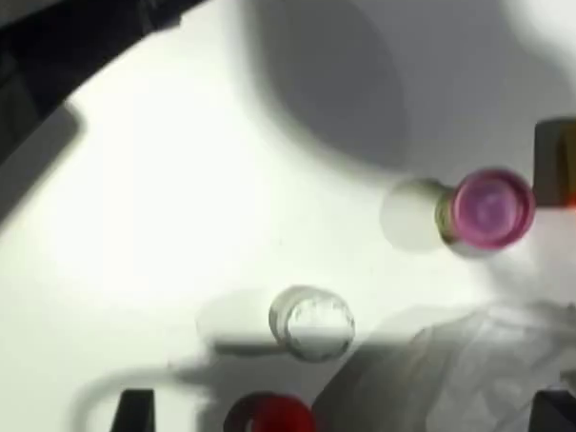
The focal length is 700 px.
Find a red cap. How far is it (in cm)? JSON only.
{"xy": [283, 422], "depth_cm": 45.8}
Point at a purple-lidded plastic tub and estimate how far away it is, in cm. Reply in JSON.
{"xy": [486, 212], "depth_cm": 42.8}
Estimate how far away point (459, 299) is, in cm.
48.8
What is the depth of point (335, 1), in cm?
46.9
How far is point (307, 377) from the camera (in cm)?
49.3
